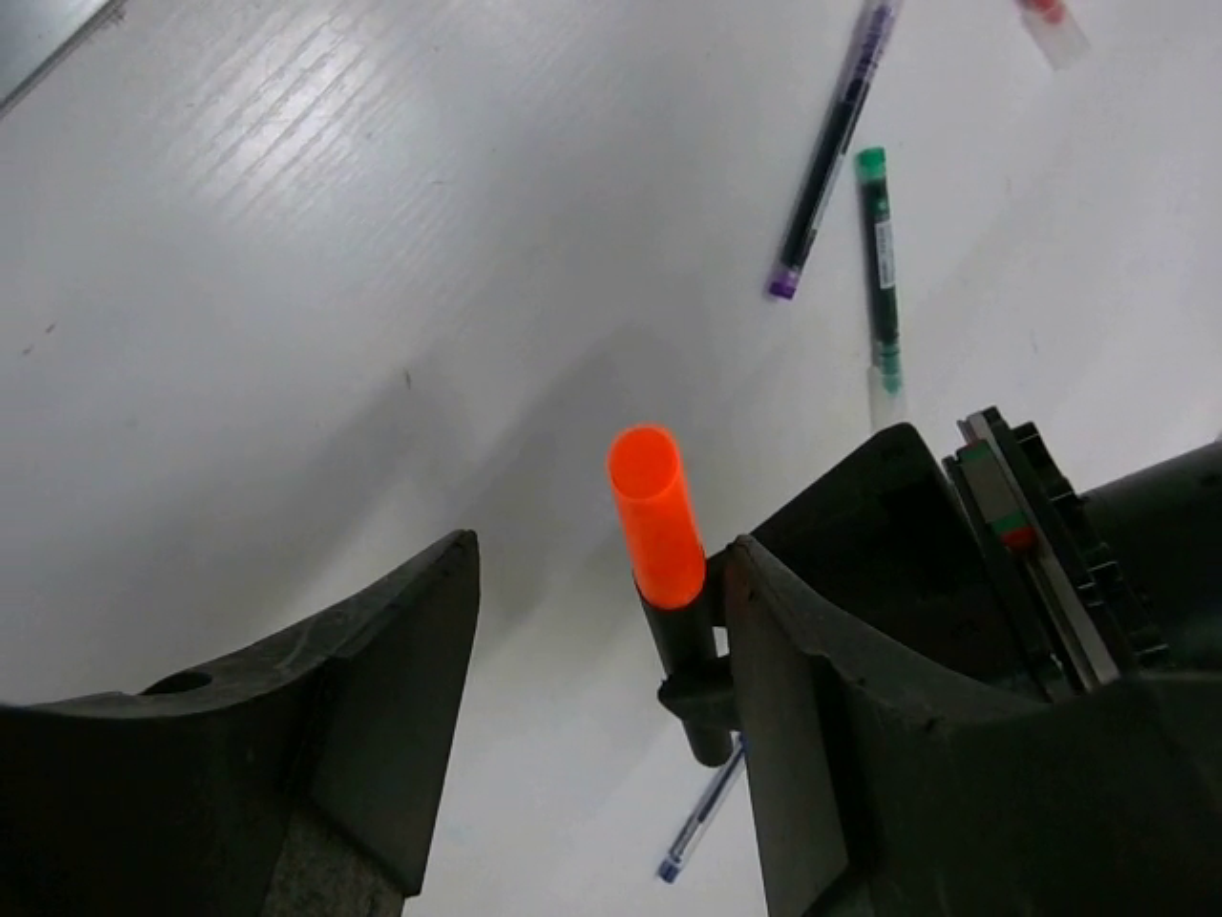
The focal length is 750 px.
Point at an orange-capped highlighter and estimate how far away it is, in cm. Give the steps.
Location: (642, 459)
Edge pixels: (622, 526), (689, 510)
Size in the image = √((689 - 622)² + (526 - 510)²) = 69 px
True size ≈ 1.4 cm
Depth = focal length × true size / size in the image = 750 × 1.4 / 69 = 15.2 cm
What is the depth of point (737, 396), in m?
0.312
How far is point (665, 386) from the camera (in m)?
0.289
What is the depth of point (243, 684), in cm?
7.5
